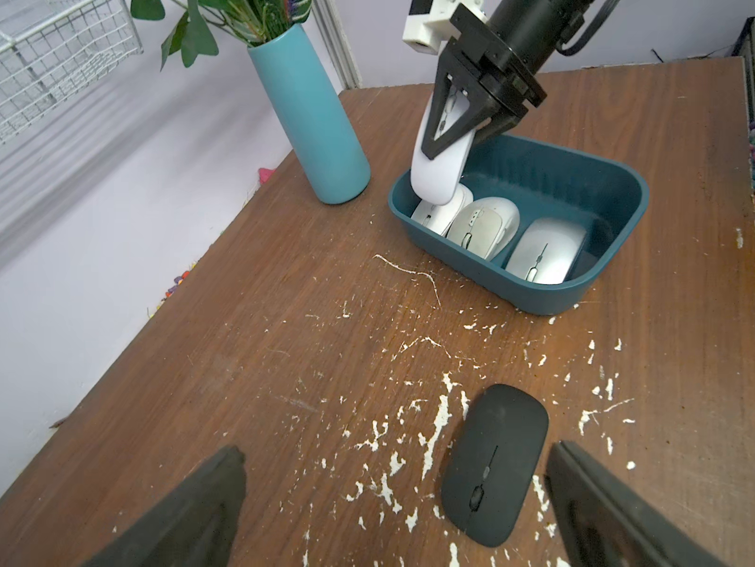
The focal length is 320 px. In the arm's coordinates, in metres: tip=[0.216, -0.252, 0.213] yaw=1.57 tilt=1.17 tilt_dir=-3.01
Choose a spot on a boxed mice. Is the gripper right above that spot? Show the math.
Boxed mice: at (483, 225)
Going straight down, the gripper lands at: (463, 515)
Gap right in the image ≈ 0.061 m
Gap up in the image ≈ 0.239 m
Image right, in the arm's axes = (cos(yaw), sin(yaw)) = (cos(1.57), sin(1.57)) = (0.001, 1.000)
Image up, in the arm's axes = (-sin(yaw), cos(yaw)) = (-1.000, 0.001)
Move = gap right · image right + gap up · image up = 0.061 · (0.001, 1.000) + 0.239 · (-1.000, 0.001) = (-0.239, 0.061) m
Target = tip + move = (0.216, -0.252) + (-0.239, 0.061) = (-0.023, -0.191) m
Length of the move = √((-0.239)² + 0.061²) = 0.247 m
Lined up (within 0.02 m)? 0.247 ≥ 0.02, so no
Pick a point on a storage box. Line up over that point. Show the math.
Storage box: at (544, 298)
Going straight down, the gripper lands at: (463, 515)
Gap right in the image ≈ 0.094 m
Gap up in the image ≈ 0.140 m
Image right, in the arm's axes = (cos(yaw), sin(yaw)) = (cos(1.57), sin(1.57)) = (0.001, 1.000)
Image up, in the arm's axes = (-sin(yaw), cos(yaw)) = (-1.000, 0.001)
Move = gap right · image right + gap up · image up = 0.094 · (0.001, 1.000) + 0.140 · (-1.000, 0.001) = (-0.140, 0.094) m
Target = tip + move = (0.216, -0.252) + (-0.140, 0.094) = (0.076, -0.158) m
Length of the move = √((-0.140)² + 0.094²) = 0.169 m
Already lined up (within 0.02 m)? 0.169 ≥ 0.02, so no
